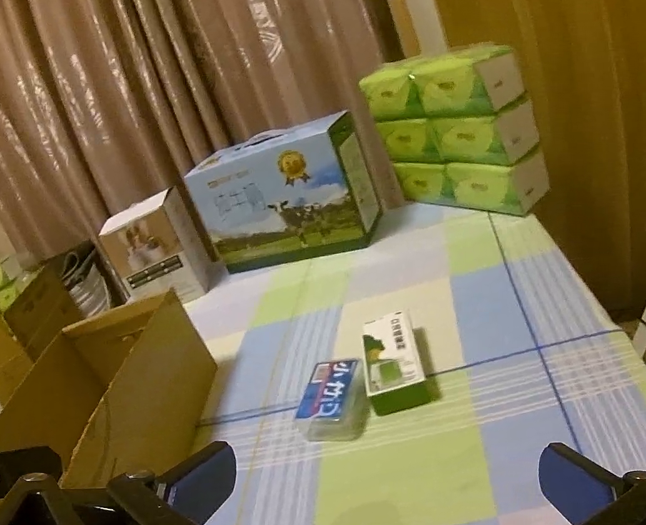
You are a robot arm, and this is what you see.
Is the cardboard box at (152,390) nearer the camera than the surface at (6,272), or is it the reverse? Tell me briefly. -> The closer one is the cardboard box at (152,390).
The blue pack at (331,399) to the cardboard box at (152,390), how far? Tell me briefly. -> Estimated: 7.4 in.
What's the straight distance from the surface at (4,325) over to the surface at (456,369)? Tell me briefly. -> I'd say 50.8 in.
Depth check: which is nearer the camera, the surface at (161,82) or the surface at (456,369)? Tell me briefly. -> It's the surface at (456,369).
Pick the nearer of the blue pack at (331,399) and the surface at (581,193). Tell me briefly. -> The blue pack at (331,399) is the nearer one.
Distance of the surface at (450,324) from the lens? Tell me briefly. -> Roughly 19.9 in from the viewpoint.
